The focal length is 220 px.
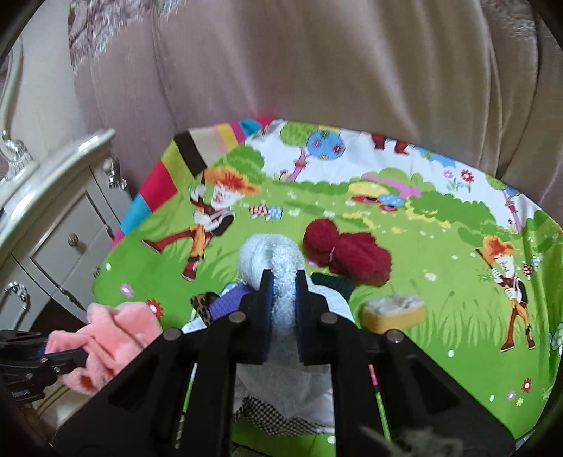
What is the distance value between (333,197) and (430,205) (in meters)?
0.220

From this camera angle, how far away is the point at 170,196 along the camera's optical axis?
0.353 m

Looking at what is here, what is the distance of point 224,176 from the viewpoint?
0.451m

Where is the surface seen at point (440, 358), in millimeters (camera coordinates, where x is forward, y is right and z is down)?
(173, 194, 174)

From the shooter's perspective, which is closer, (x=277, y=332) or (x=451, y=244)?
(x=277, y=332)

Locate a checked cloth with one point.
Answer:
(273, 415)

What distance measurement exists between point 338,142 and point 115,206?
59.6cm

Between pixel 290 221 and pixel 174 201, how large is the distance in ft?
0.705

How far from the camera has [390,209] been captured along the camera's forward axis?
387mm

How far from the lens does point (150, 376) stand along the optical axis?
4.8 cm

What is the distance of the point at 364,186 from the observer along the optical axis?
0.448 metres

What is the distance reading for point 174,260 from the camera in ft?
1.032

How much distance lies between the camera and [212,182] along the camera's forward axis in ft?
1.383

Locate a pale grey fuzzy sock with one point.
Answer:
(281, 266)

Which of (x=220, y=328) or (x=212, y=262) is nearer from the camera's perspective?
(x=220, y=328)

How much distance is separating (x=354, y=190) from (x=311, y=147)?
7.29 inches

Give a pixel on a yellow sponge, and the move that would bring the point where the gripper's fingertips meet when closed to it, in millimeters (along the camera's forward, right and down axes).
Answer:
[393,309], offset (60, 111, 56)

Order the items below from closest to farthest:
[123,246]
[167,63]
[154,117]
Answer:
[123,246], [167,63], [154,117]

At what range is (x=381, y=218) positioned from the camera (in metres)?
0.369

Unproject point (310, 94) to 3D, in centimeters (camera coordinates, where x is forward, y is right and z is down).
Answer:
(46.1, 6.3, -30.2)

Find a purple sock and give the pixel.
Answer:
(228, 302)

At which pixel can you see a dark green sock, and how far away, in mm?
[334, 282], 266 mm

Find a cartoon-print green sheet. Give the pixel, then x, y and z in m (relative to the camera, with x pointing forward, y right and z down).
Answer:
[440, 282], at (0.257, 0.235, 0.096)
